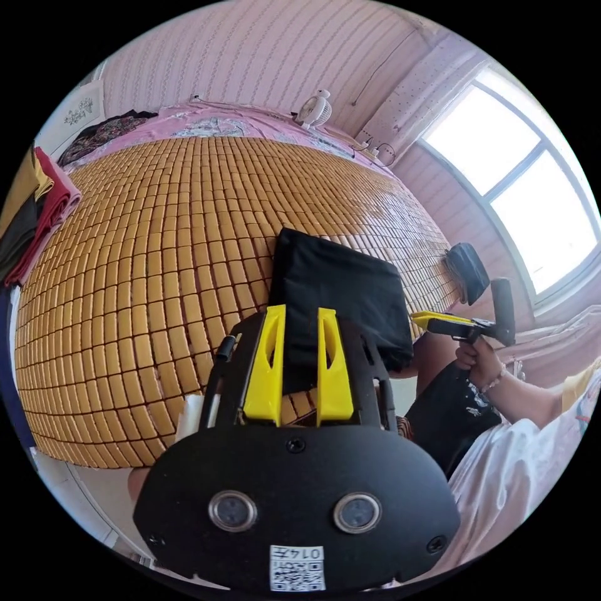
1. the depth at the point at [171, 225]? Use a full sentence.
Measured from the camera, the point at [171, 225] is 22.0 centimeters away.
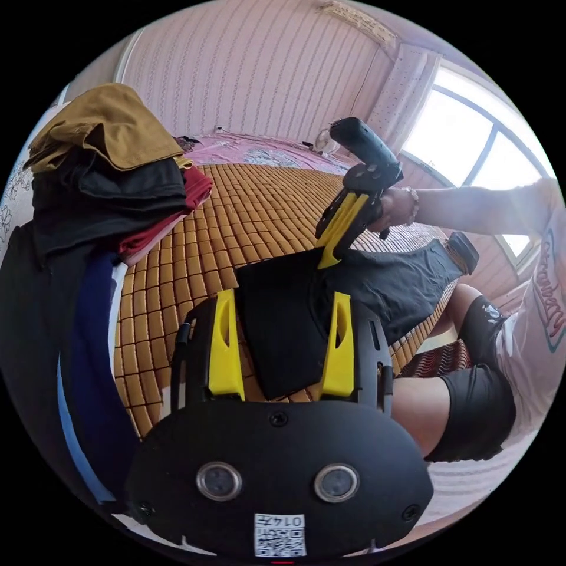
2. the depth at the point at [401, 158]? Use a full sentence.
Measured from the camera, the point at [401, 158] is 126.3 centimeters away.
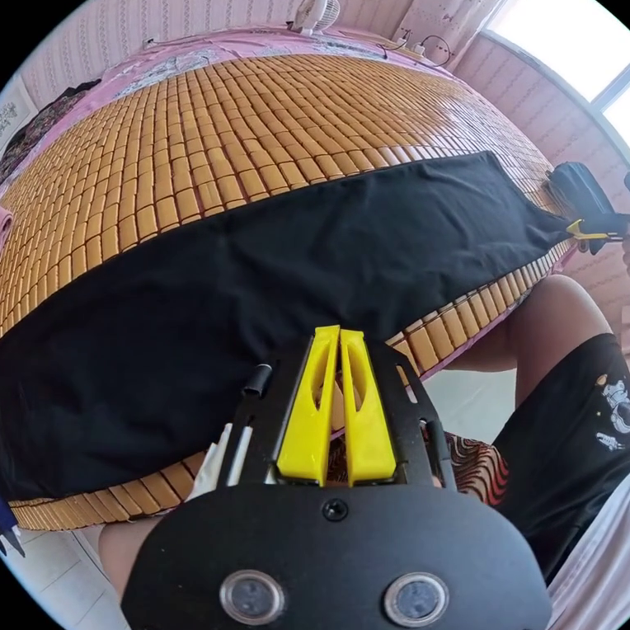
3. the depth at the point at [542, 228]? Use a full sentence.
Measured from the camera, the point at [542, 228] is 28.9 centimeters away.
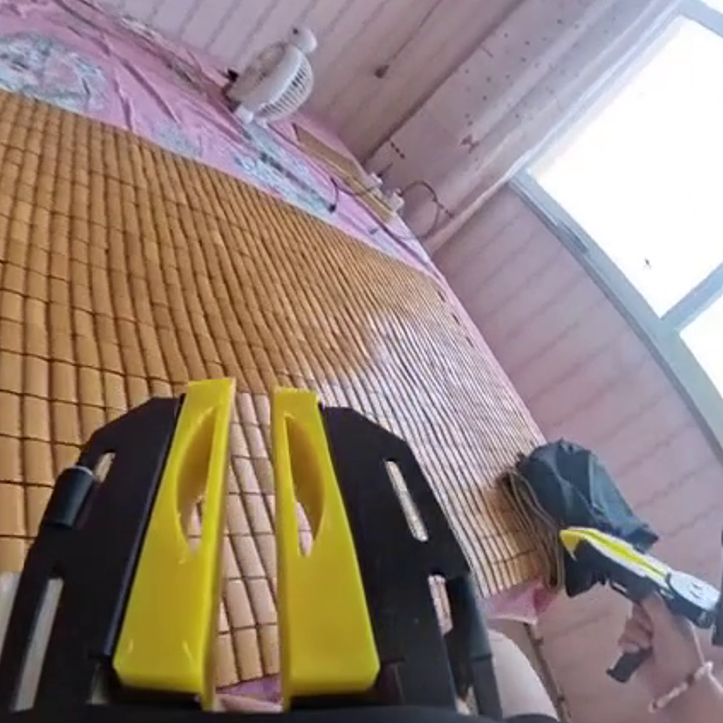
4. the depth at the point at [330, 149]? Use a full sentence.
Measured from the camera, the point at [330, 149] is 162.6 centimeters away.
